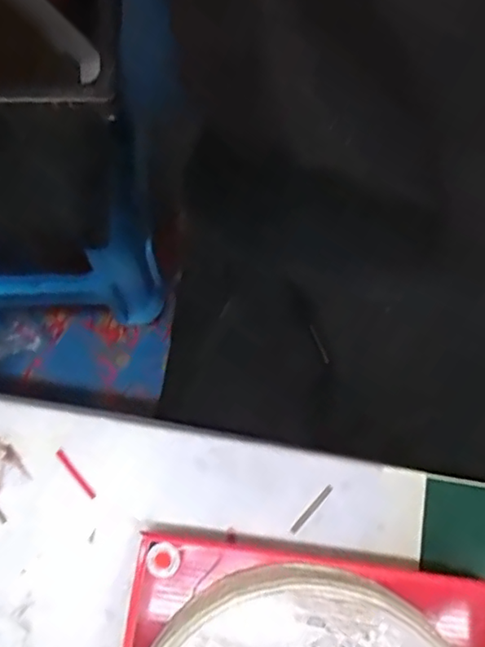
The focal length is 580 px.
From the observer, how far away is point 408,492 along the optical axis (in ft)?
1.268

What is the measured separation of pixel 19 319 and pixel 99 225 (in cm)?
53.6

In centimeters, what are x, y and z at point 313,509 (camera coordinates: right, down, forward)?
(4.8, 12.5, 37.9)

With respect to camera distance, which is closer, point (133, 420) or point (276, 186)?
point (133, 420)

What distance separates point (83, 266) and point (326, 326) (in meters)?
0.561

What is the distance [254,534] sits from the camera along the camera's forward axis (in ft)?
1.223

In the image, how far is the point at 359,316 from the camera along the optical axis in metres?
0.485

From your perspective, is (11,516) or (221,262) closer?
(11,516)

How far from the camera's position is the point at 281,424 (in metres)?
0.476

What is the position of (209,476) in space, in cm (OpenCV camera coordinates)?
(-2.3, 10.4, 38.3)

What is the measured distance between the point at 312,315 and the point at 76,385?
767 millimetres

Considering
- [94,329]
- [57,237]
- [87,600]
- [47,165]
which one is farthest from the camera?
[94,329]

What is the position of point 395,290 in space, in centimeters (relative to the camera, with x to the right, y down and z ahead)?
(12.3, -2.5, 48.4)

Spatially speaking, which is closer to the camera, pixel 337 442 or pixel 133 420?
pixel 133 420

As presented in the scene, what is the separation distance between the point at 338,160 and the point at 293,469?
242 millimetres

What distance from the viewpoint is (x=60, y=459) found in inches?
14.68

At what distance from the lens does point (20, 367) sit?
109.4 cm

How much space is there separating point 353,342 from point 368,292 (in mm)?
43

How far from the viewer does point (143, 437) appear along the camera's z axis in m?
0.383

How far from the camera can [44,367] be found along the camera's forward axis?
110.7 cm

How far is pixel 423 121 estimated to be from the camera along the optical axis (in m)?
0.465

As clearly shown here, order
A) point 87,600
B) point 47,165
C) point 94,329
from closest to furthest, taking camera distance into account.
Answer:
1. point 87,600
2. point 47,165
3. point 94,329

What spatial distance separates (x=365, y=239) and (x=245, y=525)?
0.247 m
